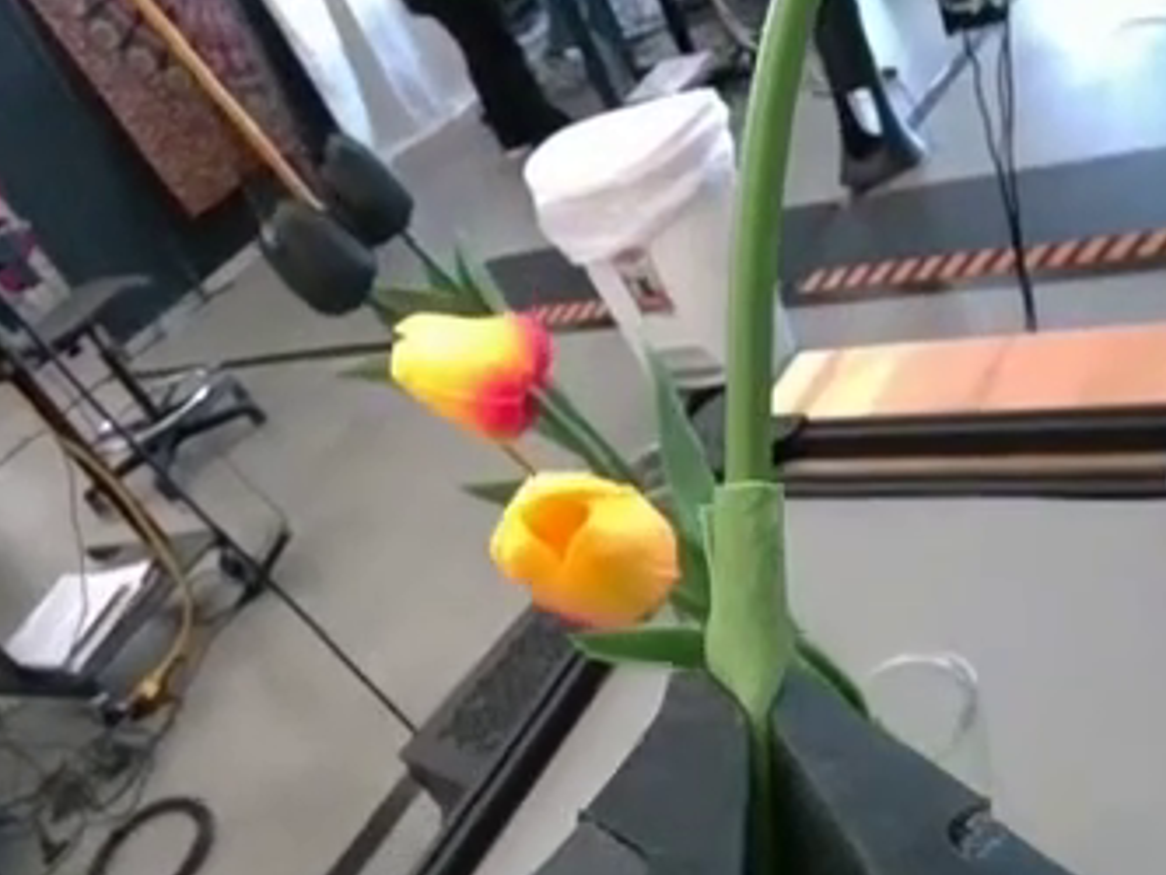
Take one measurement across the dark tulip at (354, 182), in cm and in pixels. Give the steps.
Physical size ≈ 4.0 cm
Edges: (327, 156), (404, 232)
Size in pixels = √((404 - 327)² + (232 - 156)²) = 108 px
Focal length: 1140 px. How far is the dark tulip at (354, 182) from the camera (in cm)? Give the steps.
Distance = focal length · physical size / size in pixels = 1140 · 4.0 / 108 = 42.2 cm
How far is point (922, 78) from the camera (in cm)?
346.7
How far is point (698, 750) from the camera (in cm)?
8.7
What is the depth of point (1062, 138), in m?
2.818
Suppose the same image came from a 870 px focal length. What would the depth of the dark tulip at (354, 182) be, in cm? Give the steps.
Distance = focal length · physical size / size in pixels = 870 · 4.0 / 108 = 32.2 cm
